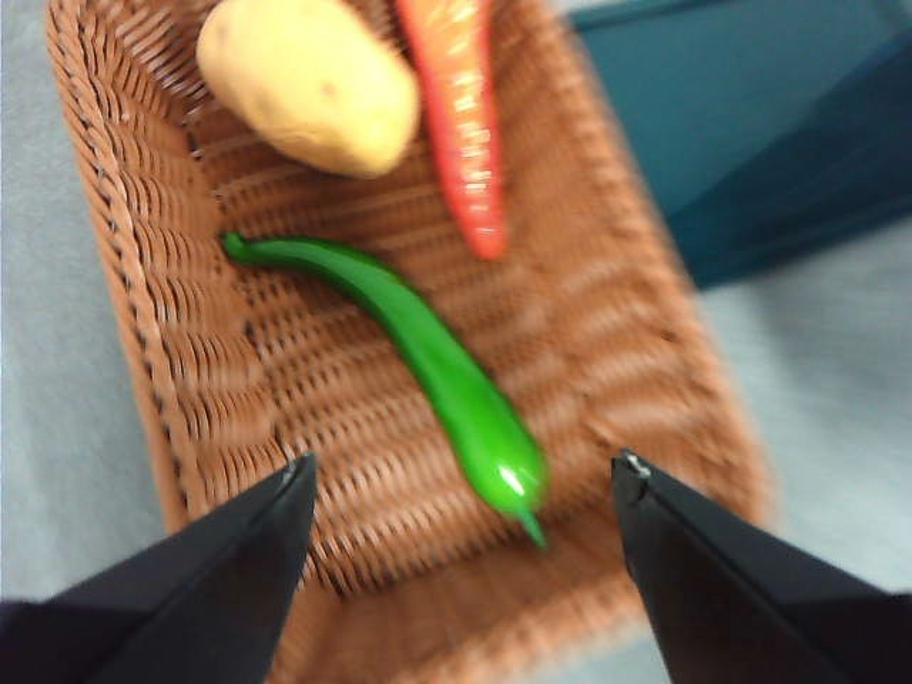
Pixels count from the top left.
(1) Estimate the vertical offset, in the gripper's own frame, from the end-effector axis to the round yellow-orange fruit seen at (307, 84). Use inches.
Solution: 3.1 in up
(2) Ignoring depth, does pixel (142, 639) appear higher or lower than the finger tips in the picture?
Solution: lower
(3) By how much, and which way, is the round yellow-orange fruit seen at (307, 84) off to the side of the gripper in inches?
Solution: 2.4 in to the left
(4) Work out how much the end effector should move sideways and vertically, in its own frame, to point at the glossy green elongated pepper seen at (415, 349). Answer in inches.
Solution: 0.8 in to the left, then 0.8 in down
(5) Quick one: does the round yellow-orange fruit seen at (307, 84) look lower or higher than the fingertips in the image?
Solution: higher
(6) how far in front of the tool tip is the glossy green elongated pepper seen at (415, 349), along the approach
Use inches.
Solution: approx. 5.0 in
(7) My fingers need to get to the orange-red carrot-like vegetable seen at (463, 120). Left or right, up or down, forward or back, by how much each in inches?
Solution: 0.1 in to the left, then 2.5 in up, then 7.2 in forward
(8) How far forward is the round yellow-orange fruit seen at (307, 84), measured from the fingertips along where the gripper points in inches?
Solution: approx. 6.2 in
